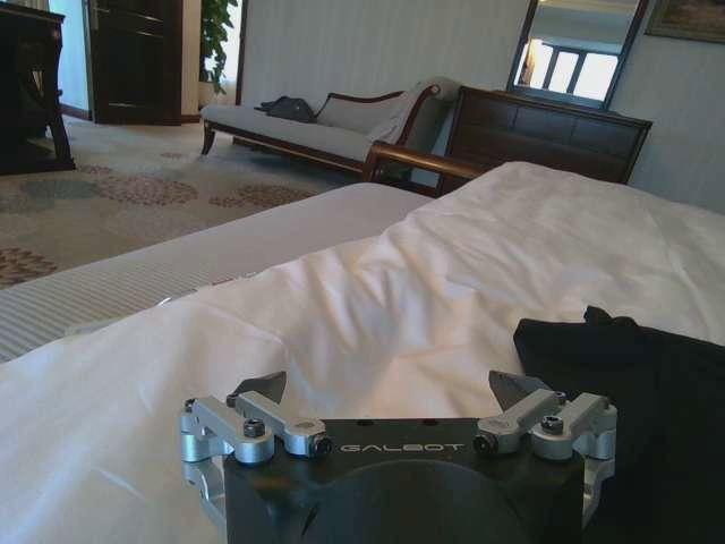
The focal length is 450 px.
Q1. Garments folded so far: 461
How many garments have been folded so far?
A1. 461 garments have been folded so far.

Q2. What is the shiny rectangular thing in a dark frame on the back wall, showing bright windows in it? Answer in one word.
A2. Mirror

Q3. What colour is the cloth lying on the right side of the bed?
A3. Black

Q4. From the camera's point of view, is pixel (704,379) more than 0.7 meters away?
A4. Nope.

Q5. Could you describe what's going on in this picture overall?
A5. A robotic gripper is held over a bed with rumpled covers and a dark piece of fabric lying on it. Behind the bed is a carpeted room with wooden furniture, an upholstered lounge seat and a leafy plant near a doorway.

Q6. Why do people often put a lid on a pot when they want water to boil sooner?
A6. The lid traps heat and steam, so the water warms up faster.

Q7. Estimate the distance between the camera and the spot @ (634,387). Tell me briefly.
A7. 0.324 meters or so.

